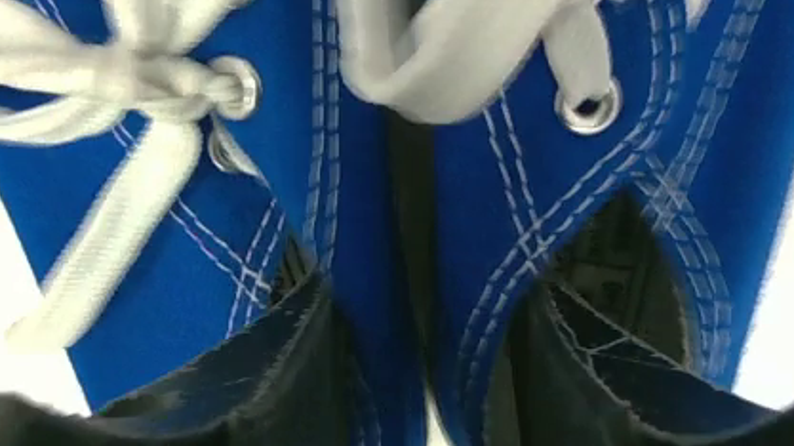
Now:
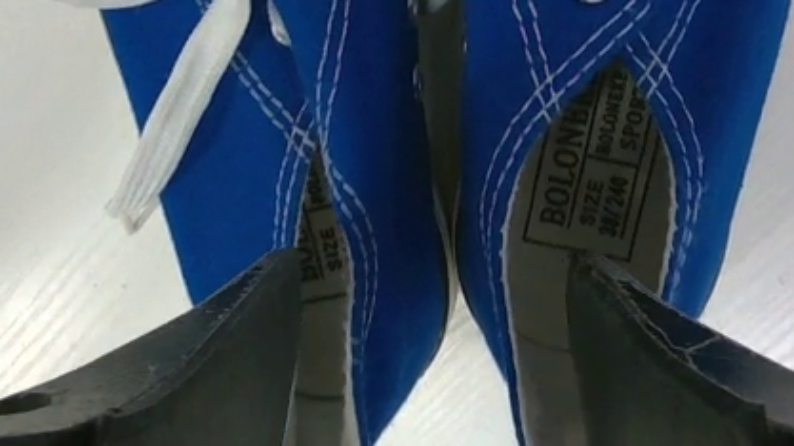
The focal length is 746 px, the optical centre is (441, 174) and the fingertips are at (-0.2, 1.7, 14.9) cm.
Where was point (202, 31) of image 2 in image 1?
[129, 173]
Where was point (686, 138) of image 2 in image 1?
[700, 279]
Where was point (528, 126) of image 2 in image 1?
[511, 281]
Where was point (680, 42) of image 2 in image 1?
[691, 163]
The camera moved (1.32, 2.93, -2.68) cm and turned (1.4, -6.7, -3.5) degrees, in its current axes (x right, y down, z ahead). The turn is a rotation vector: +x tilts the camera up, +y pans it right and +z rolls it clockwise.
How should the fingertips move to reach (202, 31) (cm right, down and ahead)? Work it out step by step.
Same point in image 1: (129, 173)
Lens distortion: small
Corrected for the turn = (129, 173) rotated by (-1.4, 6.7, 3.5) degrees = (227, 175)
Shift in y = 175 − 31 = 144 px
Pixels from centre = 175 − 174 = 1 px
Depth = (focal length × move down − pixels from centre × move ahead) / shift = (746 × 2.93 − 1 × (-2.68)) / 144 = (2185.78 − (-2.68)) / 144 = 2188.46 / 144 = 15.2 cm
Right of the camera = (x − centre x) × depth / focal length = (202 − 441) × 15.2 / 746 = -4.9 cm
Down from the camera = (y − centre y) × depth / focal length = (31 − 174) × 15.2 / 746 = -2.9 cm
Offset = (right, down, depth) − fingertips = (-4.9, -2.9, 15.2) − (-0.2, 1.7, 14.9) = (-4.7, -4.6, 0.3) cm
If I closed now, would that point be between the fingertips? no
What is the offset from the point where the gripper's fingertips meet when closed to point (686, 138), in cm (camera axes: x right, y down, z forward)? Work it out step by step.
Same point in image 1: (700, 279)
Lens distortion: small
Corrected for the turn = (700, 279) rotated by (-1.4, 6.7, 3.5) degrees = (796, 323)
Shift in y = 323 − 138 = 185 px
Pixels from centre = 323 − 174 = 149 px
Depth = (focal length × move down − pixels from centre × move ahead) / shift = (746 × 2.93 − 149 × (-2.68)) / 185 = (2185.78 − (-399.32)) / 185 = 2585.1 / 185 = 14.0 cm
Right of the camera = (x − centre x) × depth / focal length = (686 − 441) × 14.0 / 746 = 4.6 cm
Down from the camera = (y − centre y) × depth / focal length = (138 − 174) × 14.0 / 746 = -0.7 cm
Offset = (right, down, depth) − fingertips = (4.6, -0.7, 14.0) − (-0.2, 1.7, 14.9) = (4.8, -2.4, -0.9) cm
If I closed now, would that point be between the fingertips? no
